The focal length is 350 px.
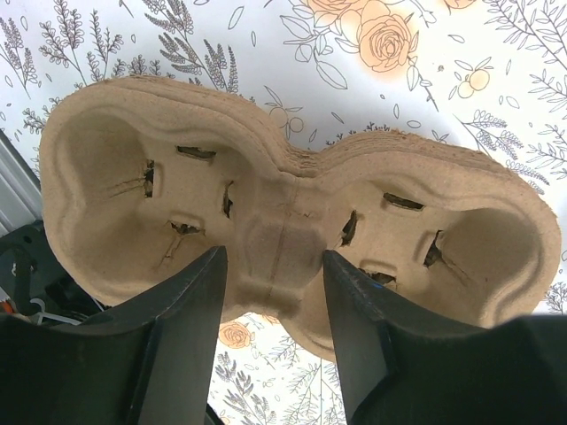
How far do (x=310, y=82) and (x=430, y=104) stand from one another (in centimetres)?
6.5

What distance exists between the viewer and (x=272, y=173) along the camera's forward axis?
13.2cm

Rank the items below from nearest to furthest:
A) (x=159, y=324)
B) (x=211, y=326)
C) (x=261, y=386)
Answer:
(x=159, y=324) < (x=211, y=326) < (x=261, y=386)

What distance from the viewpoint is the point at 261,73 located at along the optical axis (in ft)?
0.623

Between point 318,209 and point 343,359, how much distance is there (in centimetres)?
5.6

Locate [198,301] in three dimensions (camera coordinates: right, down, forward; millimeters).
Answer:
(-23, 25, 101)

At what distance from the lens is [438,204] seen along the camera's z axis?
0.129 m

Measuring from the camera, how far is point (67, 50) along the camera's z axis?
0.198 m

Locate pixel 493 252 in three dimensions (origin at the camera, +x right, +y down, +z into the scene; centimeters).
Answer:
(9.3, 1.6, 14.8)

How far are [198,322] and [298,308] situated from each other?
69 mm

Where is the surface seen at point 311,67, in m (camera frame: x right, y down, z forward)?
(0.019, -0.079, 0.186)

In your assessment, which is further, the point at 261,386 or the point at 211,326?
the point at 261,386

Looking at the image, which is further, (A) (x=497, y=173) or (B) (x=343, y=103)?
(B) (x=343, y=103)

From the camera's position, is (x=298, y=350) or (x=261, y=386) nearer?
(x=298, y=350)

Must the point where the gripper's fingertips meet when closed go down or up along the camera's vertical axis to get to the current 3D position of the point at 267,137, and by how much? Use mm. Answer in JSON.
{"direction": "up", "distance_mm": 48}

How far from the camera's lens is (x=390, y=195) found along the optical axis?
17.0 centimetres

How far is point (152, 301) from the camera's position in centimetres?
8.8

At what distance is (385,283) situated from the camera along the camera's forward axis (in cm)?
18.8

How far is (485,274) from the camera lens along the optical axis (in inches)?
5.85

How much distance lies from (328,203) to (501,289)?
80 millimetres

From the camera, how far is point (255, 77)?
0.191m

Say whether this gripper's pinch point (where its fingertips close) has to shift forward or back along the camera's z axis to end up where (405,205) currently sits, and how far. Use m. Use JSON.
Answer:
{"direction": "forward", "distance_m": 0.022}

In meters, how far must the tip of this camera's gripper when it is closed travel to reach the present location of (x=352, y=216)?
0.052

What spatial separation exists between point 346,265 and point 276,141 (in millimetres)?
57

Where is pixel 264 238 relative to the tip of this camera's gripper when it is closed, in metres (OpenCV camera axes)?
(-0.004, -0.009, -0.007)

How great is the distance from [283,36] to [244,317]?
0.189m

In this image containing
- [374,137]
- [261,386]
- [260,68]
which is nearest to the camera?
[374,137]
